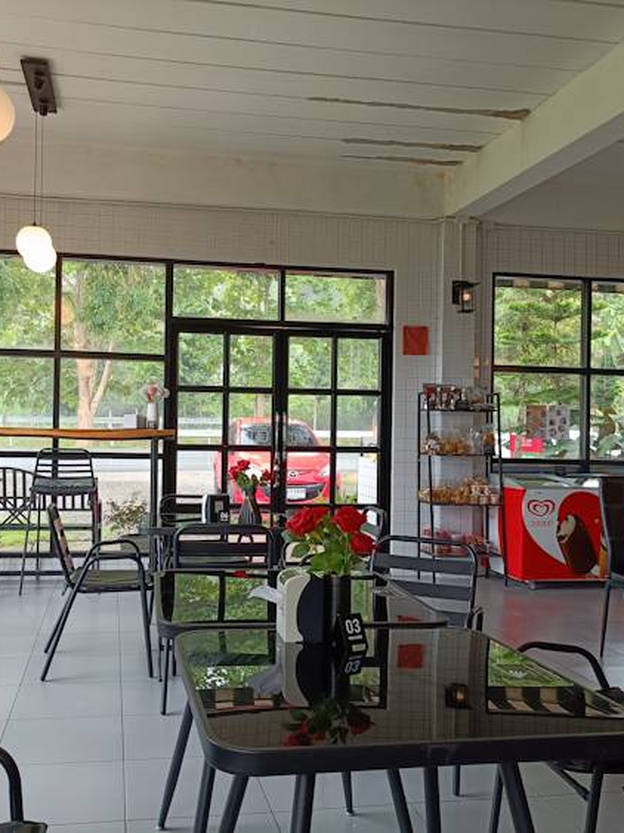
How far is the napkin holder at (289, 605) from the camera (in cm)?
175.1
